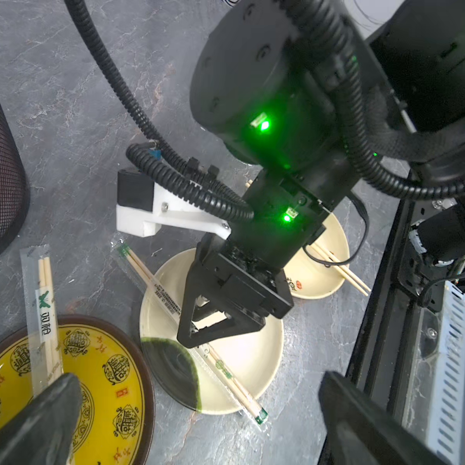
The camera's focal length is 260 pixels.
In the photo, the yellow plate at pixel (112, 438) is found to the left of the gripper.
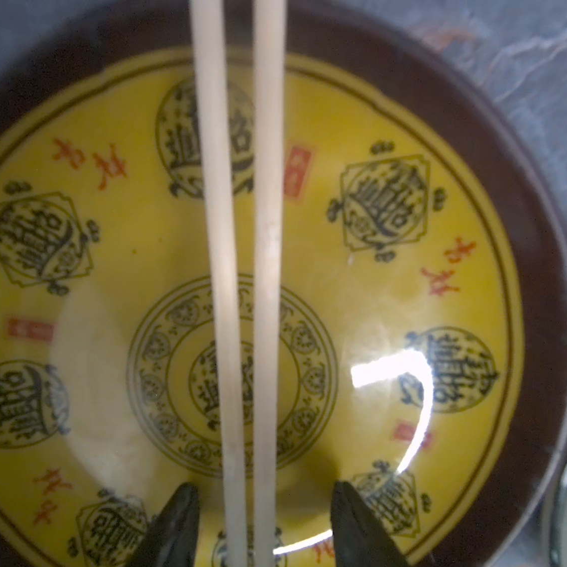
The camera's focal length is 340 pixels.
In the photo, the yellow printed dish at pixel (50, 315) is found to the left of the gripper.
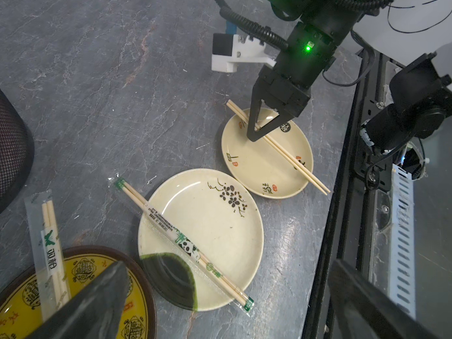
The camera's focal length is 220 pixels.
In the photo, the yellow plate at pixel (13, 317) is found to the left of the gripper.
